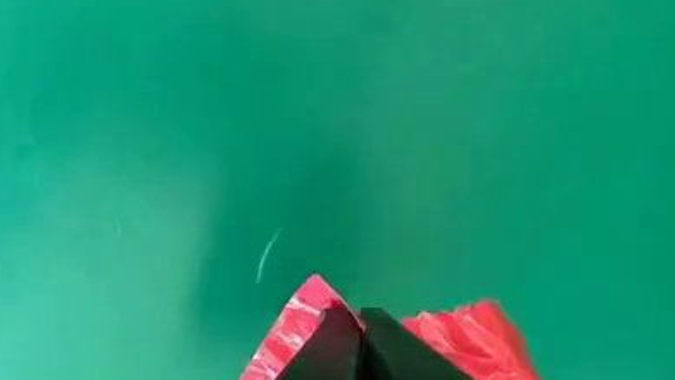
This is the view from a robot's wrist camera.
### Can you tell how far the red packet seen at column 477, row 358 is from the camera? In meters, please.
0.118

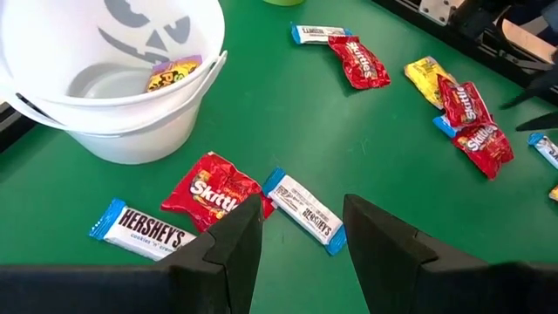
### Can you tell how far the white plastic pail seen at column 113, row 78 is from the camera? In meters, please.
0.280

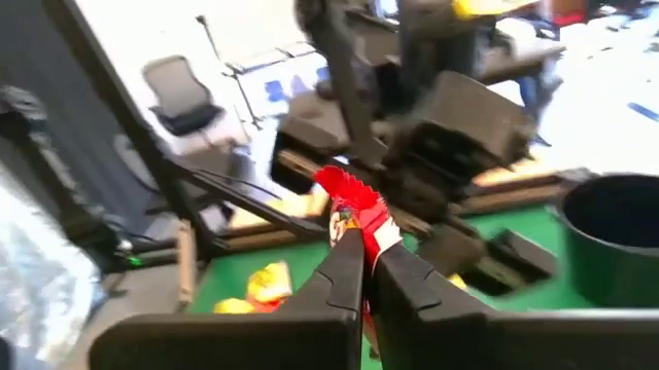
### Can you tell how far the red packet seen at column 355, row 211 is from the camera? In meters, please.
0.108

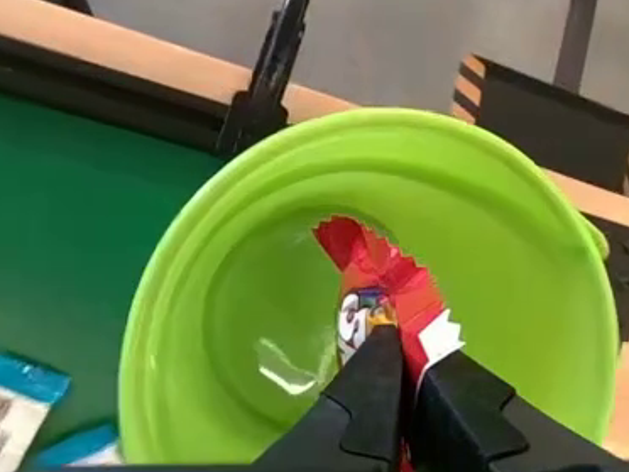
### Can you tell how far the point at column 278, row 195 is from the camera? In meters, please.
0.195

